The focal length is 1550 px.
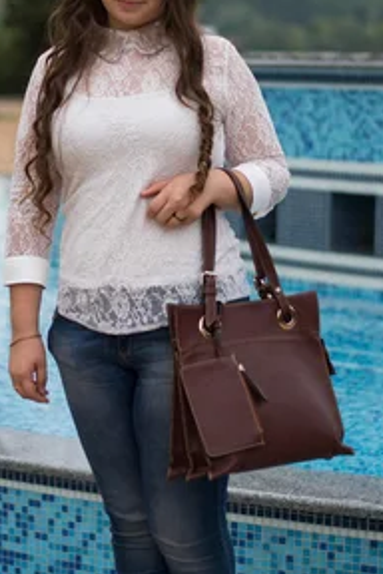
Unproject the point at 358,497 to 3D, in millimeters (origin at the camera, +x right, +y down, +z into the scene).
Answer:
(394, 497, 3706)

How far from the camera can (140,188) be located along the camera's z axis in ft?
8.72

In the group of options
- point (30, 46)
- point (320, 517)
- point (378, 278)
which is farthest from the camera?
point (30, 46)

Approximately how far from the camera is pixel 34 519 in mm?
4090

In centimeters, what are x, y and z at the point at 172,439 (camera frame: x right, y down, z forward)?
(-3, 26, 261)

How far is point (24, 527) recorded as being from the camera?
4.11m

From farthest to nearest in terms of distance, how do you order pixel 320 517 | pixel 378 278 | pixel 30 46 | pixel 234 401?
1. pixel 30 46
2. pixel 378 278
3. pixel 320 517
4. pixel 234 401

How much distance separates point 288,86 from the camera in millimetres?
8657

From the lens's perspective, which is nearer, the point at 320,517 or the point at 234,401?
the point at 234,401

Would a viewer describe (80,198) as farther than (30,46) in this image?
No

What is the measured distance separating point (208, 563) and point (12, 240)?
679 millimetres

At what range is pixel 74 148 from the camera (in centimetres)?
267

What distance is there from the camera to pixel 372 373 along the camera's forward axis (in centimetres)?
627

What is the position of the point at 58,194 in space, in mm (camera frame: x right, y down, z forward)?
(-242, -169, 2825)

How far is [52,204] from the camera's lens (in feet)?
9.27

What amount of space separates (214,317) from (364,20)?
6003 centimetres

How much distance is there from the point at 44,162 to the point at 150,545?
0.72m

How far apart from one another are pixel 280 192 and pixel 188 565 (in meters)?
0.69

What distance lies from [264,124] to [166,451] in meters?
0.61

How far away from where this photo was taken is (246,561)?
3832 millimetres

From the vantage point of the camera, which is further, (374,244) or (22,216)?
(374,244)

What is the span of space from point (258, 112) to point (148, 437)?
614 millimetres

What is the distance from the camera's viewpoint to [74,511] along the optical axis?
4.03 metres
